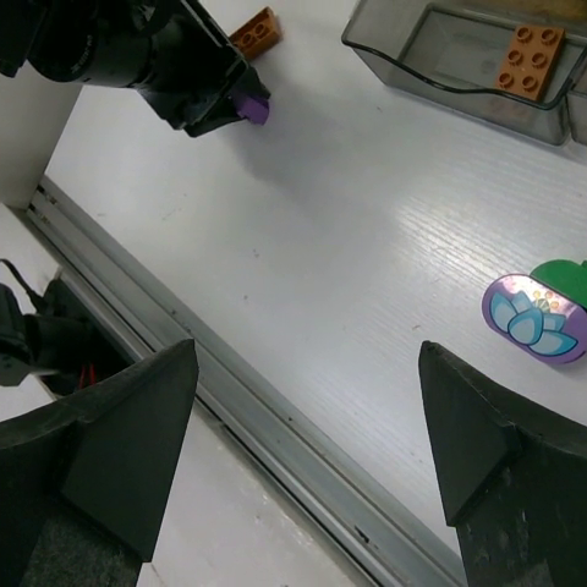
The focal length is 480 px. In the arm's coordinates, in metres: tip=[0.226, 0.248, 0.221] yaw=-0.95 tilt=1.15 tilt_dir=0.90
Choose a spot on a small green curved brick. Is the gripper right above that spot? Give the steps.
Small green curved brick: pixel (583, 286)
Where the gripper would land: (479, 371)
Offset right in the image ≈ 0.069 m
Offset up in the image ≈ 0.044 m
Image right, in the arm's axes = (cos(yaw), sin(yaw)) = (cos(-0.95), sin(-0.95)) = (0.582, -0.813)
Image up, in the arm's axes = (-sin(yaw), cos(yaw)) = (0.813, 0.582)
Move = offset right × image right + offset up × image up = 0.069 × (0.582, -0.813) + 0.044 × (0.813, 0.582) = (0.076, -0.030) m
Target = tip + move = (0.226, 0.248) + (0.076, -0.030) = (0.302, 0.218) m
Length of the move = √(0.076² + (-0.030)²) = 0.082 m
Lined up (within 0.02 m)? 0.082 ≥ 0.02, so no
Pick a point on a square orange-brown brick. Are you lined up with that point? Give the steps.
Square orange-brown brick: pixel (532, 58)
Where the gripper would land: (479, 371)
Offset right in the image ≈ 0.053 m
Offset up in the image ≈ 0.202 m
Image right, in the arm's axes = (cos(yaw), sin(yaw)) = (cos(-0.95), sin(-0.95)) = (0.582, -0.813)
Image up, in the arm's axes = (-sin(yaw), cos(yaw)) = (0.813, 0.582)
Move = offset right × image right + offset up × image up = 0.053 × (0.582, -0.813) + 0.202 × (0.813, 0.582) = (0.195, 0.074) m
Target = tip + move = (0.226, 0.248) + (0.195, 0.074) = (0.421, 0.322) m
Length of the move = √(0.195² + 0.074²) = 0.209 m
Lined up (within 0.02 m)? 0.209 ≥ 0.02, so no
